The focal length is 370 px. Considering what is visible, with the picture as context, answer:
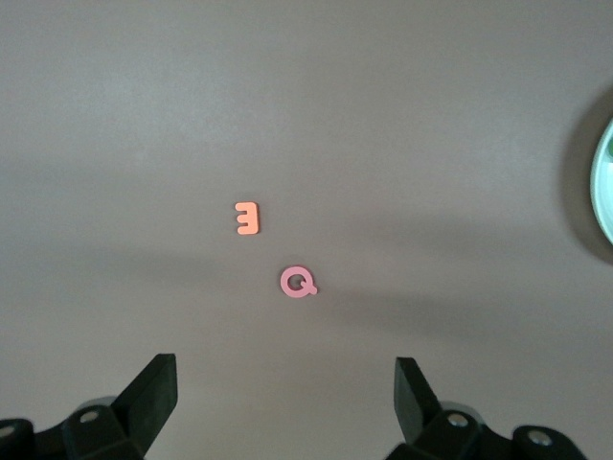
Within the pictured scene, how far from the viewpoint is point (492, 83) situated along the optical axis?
13.46 inches

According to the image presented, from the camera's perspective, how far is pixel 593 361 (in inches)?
15.40

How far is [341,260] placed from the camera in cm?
37.7

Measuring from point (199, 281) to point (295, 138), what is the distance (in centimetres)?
17.5

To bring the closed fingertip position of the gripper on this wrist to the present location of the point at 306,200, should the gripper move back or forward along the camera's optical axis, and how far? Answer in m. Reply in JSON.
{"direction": "forward", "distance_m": 0.202}

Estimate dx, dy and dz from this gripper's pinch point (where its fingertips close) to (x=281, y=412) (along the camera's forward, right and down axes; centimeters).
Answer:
(24.7, -2.1, 13.6)

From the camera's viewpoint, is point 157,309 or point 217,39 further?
point 157,309

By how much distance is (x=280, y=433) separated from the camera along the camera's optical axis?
1.366 ft

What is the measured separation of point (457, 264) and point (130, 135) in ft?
1.141

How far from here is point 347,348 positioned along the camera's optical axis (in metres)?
0.395

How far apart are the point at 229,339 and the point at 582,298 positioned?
1.215 ft

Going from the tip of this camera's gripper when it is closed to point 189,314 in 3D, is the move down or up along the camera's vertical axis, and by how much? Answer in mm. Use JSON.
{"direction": "down", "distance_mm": 23}

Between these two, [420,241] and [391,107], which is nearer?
[391,107]

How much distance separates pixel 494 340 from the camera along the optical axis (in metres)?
0.389

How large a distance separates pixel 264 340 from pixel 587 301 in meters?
0.337

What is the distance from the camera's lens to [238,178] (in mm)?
364

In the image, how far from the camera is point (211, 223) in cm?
37.3

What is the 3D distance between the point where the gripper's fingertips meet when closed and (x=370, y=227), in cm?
22.8

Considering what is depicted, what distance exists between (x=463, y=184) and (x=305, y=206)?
0.155 meters

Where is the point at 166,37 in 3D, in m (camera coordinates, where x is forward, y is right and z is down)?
(0.341, -0.133, -0.182)

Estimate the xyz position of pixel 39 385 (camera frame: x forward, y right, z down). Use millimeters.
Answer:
(413, -302, 170)

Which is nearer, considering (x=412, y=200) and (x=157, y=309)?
(x=412, y=200)

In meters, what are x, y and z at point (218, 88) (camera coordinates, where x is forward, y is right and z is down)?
(0.348, -0.085, -0.137)

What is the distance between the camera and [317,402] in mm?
408

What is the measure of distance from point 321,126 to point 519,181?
19.9 centimetres
